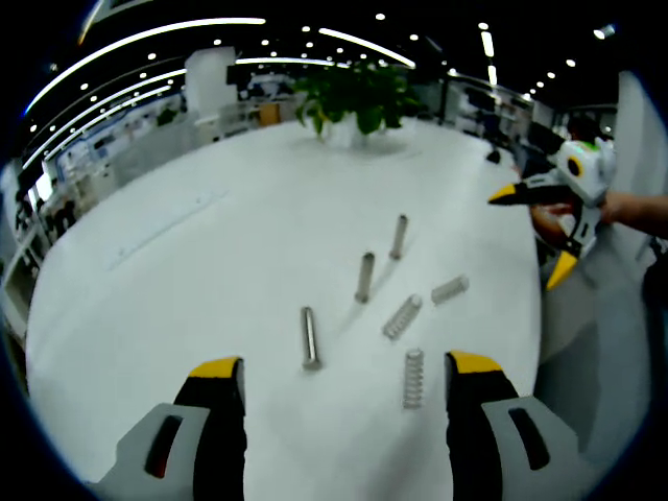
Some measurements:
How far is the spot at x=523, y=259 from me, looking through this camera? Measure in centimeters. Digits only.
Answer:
27.8
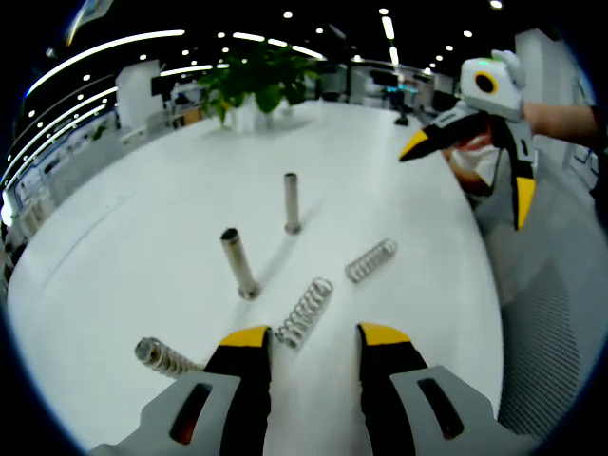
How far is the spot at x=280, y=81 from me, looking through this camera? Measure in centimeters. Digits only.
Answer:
43.7
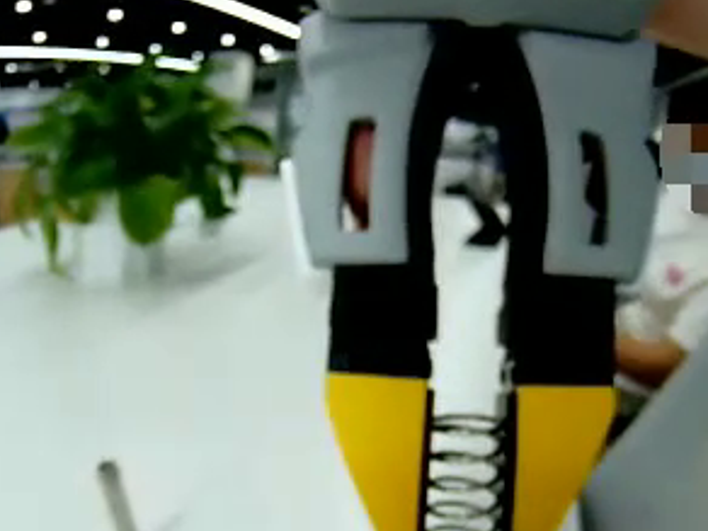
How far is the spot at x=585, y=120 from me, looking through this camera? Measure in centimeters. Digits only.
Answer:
10.3
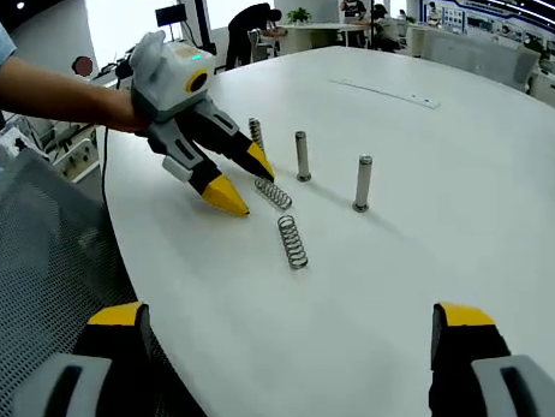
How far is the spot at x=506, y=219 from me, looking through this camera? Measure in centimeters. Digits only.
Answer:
19.7
